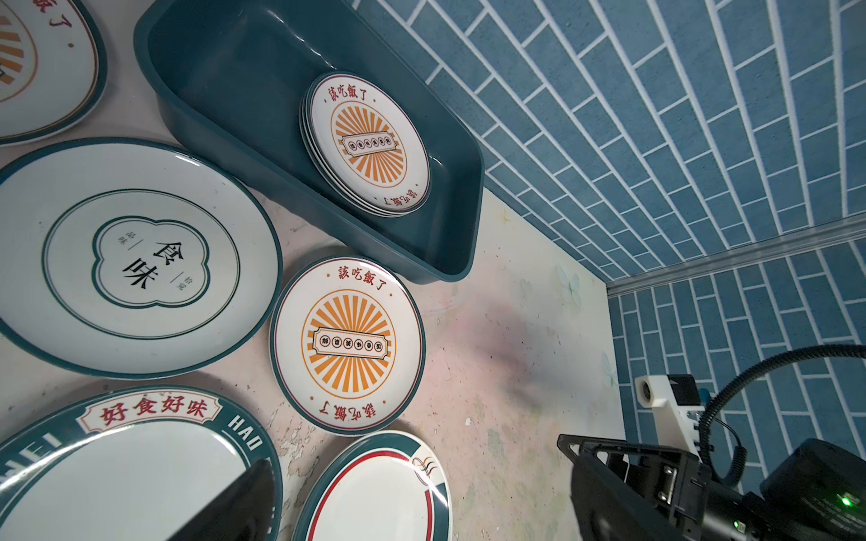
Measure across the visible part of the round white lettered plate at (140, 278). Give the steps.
Actual size ≈ 17.9 cm
Opposite edges: (140, 140), (140, 378)
Apparent size = 378 - 140 = 238 px
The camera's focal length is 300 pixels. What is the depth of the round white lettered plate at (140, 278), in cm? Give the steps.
Distance = focal length · actual size / apparent size = 300 · 17.9 / 238 = 22.6 cm
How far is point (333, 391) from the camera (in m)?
0.318
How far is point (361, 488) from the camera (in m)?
0.314
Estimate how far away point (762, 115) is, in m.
0.440
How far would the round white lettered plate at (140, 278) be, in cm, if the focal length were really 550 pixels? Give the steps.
Distance = focal length · actual size / apparent size = 550 · 17.9 / 238 = 41.4 cm
